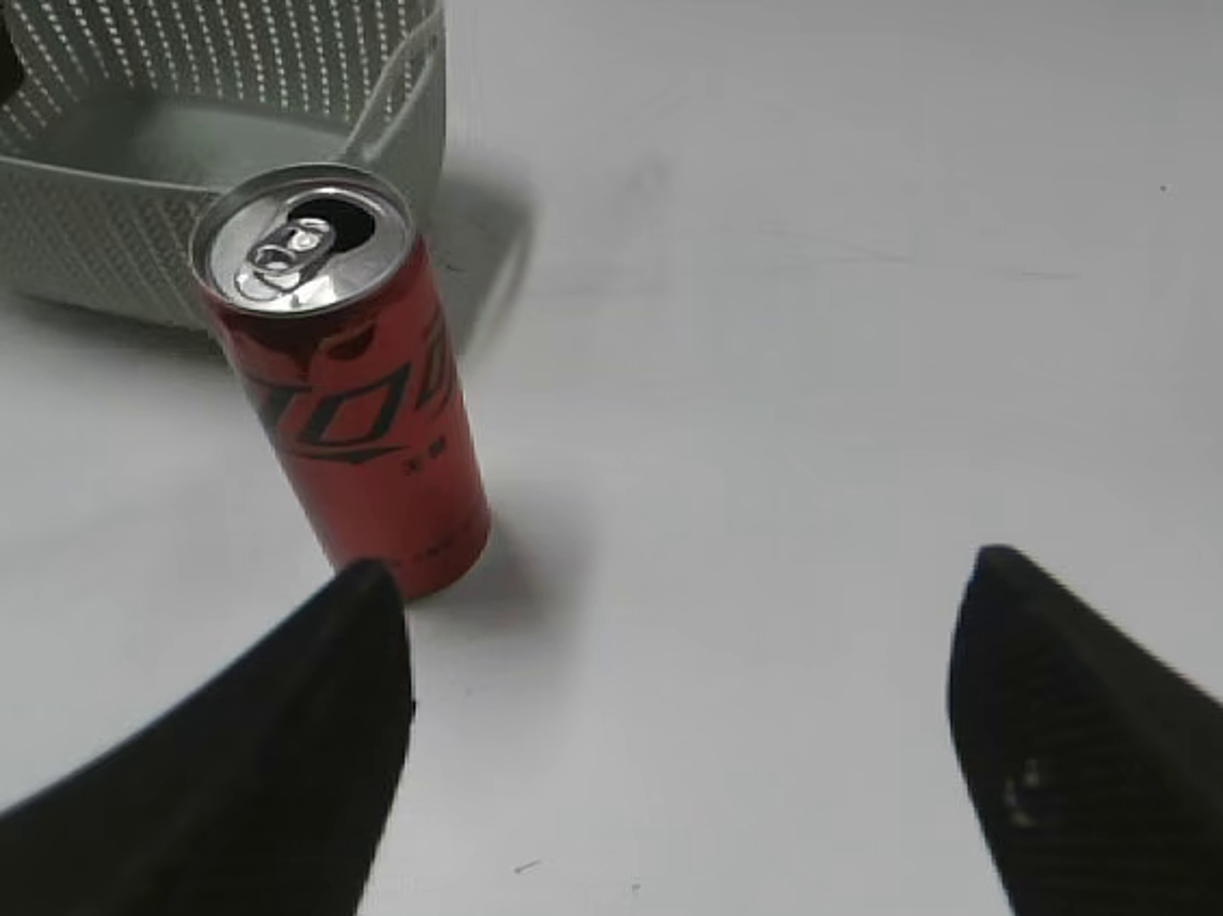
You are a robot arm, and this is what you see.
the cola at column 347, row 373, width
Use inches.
2.1 inches
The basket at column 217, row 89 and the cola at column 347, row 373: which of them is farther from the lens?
the basket
